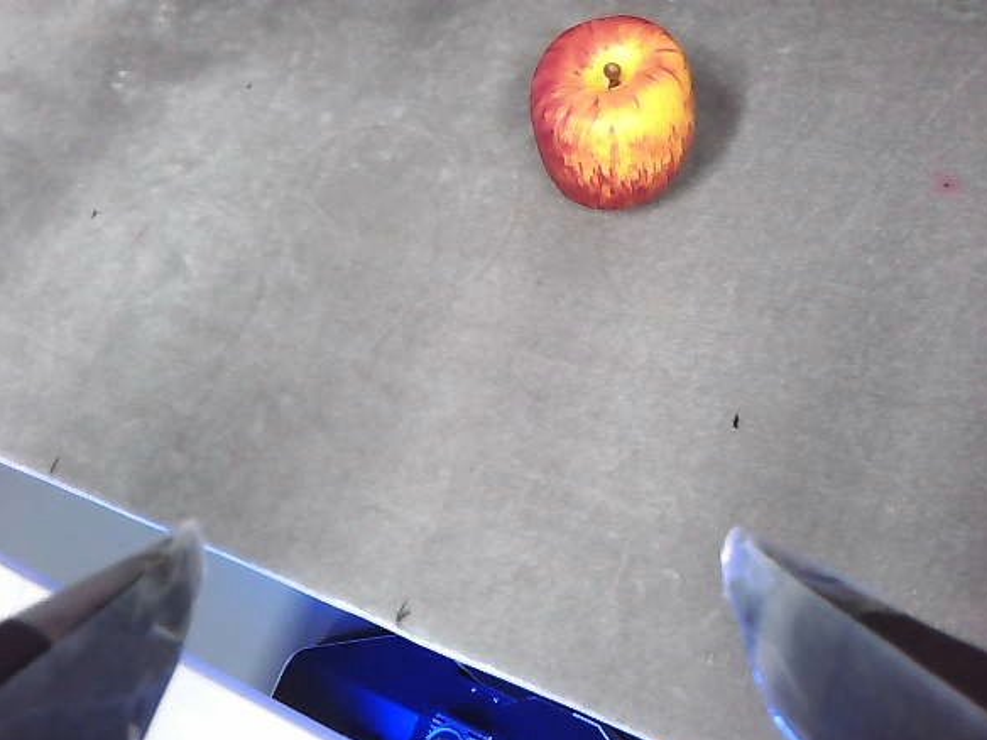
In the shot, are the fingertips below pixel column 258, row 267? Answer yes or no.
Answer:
yes
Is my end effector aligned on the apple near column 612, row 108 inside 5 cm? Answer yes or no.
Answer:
no
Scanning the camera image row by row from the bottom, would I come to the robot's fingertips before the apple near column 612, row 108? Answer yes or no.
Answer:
yes
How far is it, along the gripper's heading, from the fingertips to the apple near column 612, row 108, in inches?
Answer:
8.3
